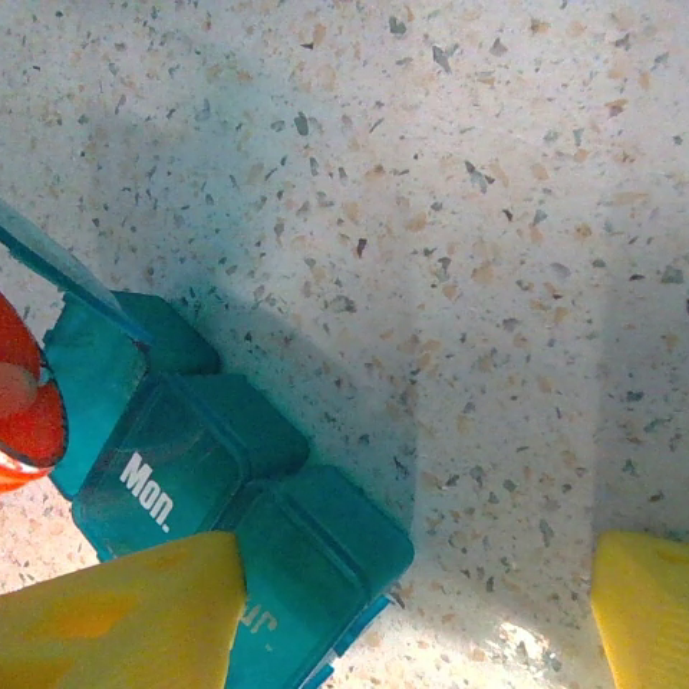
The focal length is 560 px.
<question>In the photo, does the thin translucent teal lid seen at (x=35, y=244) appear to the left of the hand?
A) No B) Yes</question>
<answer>B</answer>
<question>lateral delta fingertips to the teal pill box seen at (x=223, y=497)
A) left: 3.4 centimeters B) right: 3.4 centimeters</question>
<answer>A</answer>
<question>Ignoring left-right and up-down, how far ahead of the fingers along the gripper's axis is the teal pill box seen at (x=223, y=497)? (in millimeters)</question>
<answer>7 millimeters</answer>
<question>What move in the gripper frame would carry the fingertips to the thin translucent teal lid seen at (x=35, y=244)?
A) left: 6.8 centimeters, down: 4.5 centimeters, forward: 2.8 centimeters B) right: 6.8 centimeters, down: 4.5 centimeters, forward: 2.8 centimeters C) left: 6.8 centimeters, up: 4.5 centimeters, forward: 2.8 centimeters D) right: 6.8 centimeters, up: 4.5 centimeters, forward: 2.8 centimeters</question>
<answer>C</answer>
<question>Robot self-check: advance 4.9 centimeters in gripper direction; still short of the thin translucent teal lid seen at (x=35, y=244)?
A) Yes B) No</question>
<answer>B</answer>
